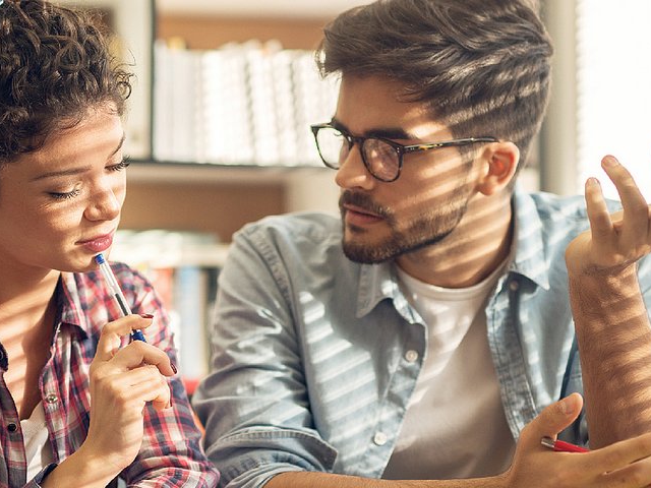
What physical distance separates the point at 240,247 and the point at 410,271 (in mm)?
206

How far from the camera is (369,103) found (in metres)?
1.40

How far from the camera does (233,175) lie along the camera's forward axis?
2444 mm

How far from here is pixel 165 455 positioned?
1.22m

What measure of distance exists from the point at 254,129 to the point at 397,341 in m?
1.02

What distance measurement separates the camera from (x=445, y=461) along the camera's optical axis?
1.39m

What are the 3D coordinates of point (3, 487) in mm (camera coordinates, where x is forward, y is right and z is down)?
(1168, -319, 243)

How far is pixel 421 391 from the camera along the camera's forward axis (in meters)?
1.40

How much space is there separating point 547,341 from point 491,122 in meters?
0.27

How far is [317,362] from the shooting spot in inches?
54.0

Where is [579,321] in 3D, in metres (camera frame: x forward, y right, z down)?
(1.29, 0.26, 0.08)

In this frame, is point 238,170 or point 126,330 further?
point 238,170

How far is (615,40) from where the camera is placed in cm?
227

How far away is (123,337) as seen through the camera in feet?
4.02

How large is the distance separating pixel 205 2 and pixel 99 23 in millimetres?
1229

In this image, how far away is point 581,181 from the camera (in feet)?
7.77

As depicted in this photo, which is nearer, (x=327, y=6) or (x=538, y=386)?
(x=538, y=386)

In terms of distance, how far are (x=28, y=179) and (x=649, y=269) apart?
28.8 inches

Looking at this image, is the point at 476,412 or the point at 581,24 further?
the point at 581,24

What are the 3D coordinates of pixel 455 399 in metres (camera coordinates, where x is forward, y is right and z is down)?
(1.41, 0.15, 0.18)

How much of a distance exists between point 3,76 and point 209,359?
1.27m

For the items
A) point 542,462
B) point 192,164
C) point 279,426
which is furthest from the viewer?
point 192,164

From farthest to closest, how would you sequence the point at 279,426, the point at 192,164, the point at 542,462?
the point at 192,164 → the point at 279,426 → the point at 542,462
